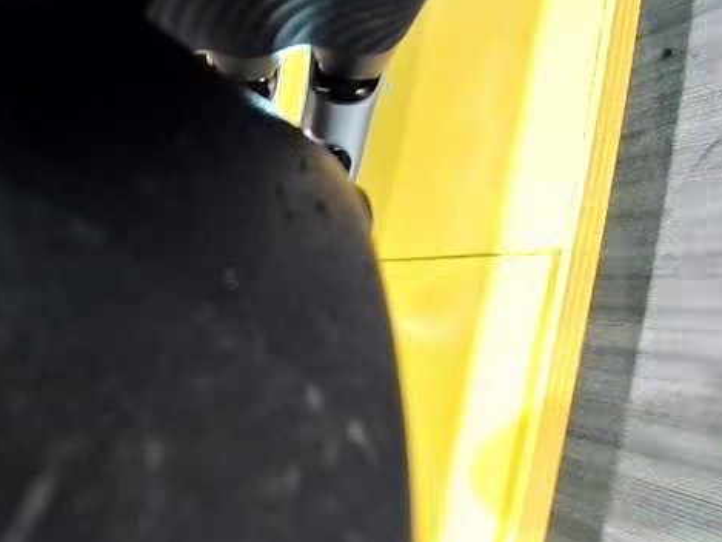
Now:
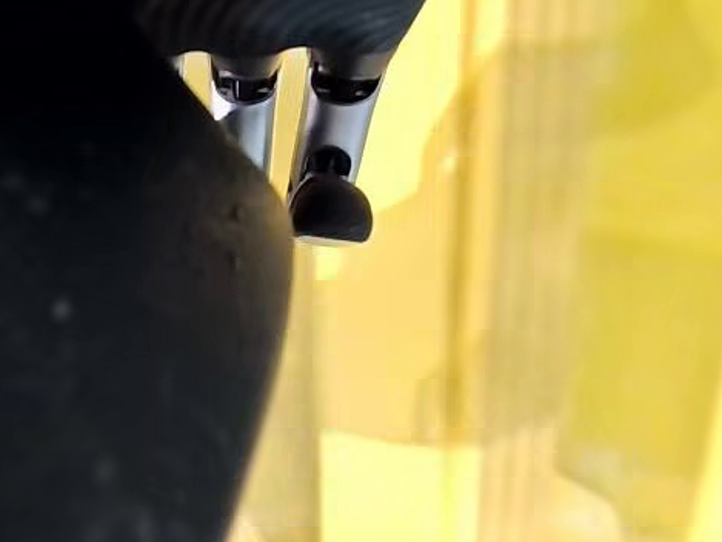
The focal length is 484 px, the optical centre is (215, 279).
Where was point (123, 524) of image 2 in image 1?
on the gripper
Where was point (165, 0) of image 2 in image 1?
on the gripper
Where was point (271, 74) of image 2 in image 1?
on the gripper
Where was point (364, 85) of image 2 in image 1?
on the gripper
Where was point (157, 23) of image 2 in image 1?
on the gripper
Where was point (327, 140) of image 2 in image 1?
on the gripper
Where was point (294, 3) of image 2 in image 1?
on the gripper
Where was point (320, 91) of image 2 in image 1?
on the gripper
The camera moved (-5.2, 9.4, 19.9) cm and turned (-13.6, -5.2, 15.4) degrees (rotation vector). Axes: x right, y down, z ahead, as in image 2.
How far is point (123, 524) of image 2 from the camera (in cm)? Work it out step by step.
Match in image 1: it moves with the camera, so can't triangulate
Depth ≈ 4.3 cm
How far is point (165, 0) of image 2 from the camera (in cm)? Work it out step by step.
Match in image 1: it moves with the camera, so can't triangulate
Depth ≈ 6.4 cm
